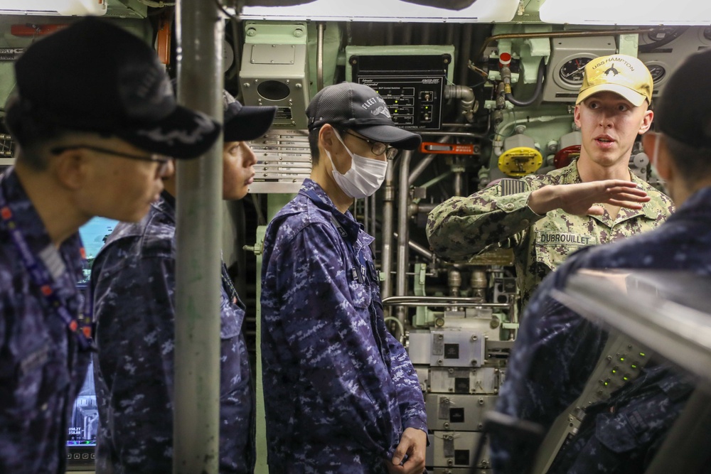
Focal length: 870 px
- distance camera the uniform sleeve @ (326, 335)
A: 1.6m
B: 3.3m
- A
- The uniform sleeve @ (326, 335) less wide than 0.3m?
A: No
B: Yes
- B
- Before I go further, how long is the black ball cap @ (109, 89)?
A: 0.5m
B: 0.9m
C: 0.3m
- C
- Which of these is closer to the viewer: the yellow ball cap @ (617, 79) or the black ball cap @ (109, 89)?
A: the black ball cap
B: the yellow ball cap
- A
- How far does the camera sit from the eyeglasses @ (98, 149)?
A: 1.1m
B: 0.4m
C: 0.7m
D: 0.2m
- A
